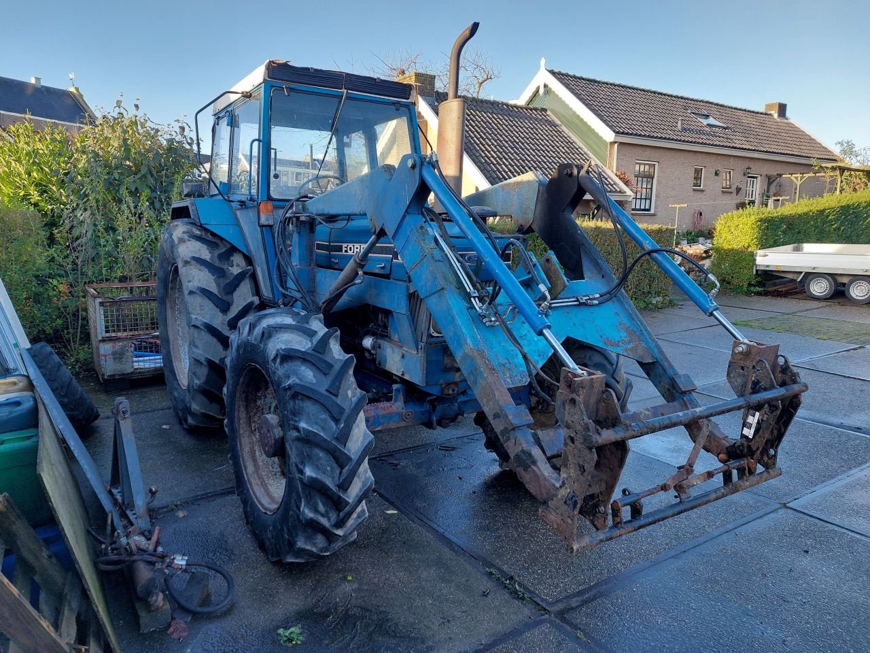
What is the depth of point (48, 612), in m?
2.22
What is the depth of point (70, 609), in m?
2.22
